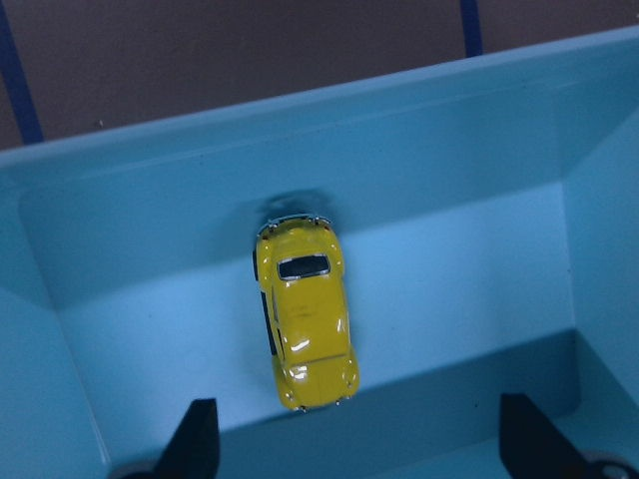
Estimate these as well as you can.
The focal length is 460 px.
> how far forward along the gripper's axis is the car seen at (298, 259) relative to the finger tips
64 mm.
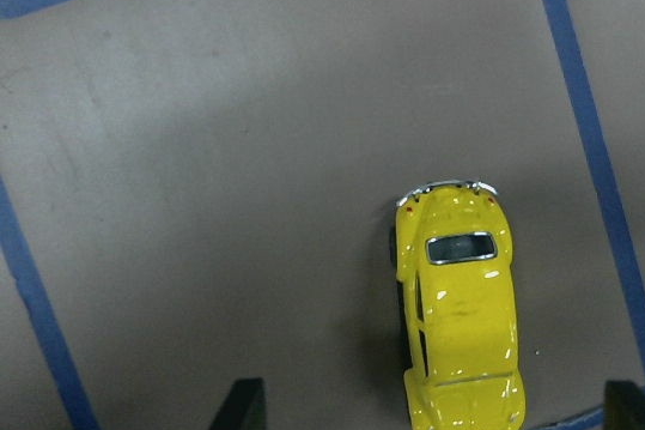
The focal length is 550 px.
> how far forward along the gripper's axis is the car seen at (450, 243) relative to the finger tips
52 mm.
